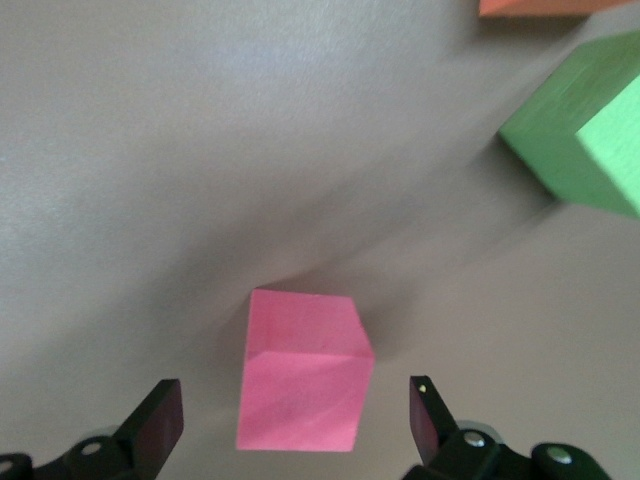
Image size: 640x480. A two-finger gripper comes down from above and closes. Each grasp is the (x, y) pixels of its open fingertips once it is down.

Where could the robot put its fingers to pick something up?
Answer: [[225, 381], [374, 343]]

